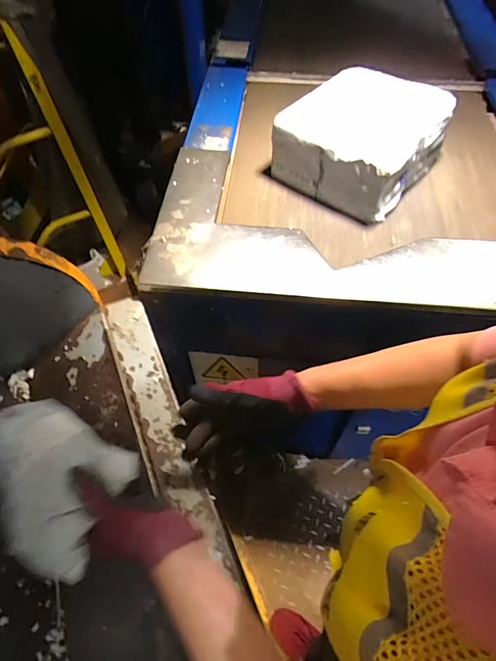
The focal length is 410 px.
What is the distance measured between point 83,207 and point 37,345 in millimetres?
951

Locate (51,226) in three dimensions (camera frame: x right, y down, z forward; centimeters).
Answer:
(-72.5, -38.6, 150.9)

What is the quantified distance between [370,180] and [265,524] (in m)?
1.026

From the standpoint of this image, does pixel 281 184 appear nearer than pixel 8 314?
No

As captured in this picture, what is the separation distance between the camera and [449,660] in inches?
7.93

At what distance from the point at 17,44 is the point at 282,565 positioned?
162.0 centimetres

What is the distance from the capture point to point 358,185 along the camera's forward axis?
751mm

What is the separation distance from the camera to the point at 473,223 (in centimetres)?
80.9

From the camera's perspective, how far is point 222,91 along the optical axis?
1.045m

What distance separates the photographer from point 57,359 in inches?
27.20

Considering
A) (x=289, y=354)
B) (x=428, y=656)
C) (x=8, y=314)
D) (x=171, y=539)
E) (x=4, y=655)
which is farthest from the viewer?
(x=289, y=354)

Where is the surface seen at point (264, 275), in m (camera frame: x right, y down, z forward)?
(0.027, -0.091, 0.674)

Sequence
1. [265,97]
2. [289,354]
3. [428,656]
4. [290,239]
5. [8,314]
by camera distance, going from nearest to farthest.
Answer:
1. [428,656]
2. [8,314]
3. [290,239]
4. [289,354]
5. [265,97]

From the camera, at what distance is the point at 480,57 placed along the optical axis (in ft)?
3.611

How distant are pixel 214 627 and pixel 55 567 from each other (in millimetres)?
164

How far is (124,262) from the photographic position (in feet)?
5.755

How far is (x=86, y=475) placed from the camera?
1.424ft

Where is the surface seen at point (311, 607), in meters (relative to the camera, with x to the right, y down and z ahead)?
(0.176, 0.767, 1.129)

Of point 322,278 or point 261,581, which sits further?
point 261,581

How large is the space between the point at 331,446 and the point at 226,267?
72.3 centimetres

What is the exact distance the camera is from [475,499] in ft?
0.684

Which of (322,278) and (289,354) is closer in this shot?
(322,278)

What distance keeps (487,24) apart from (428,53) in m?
0.190
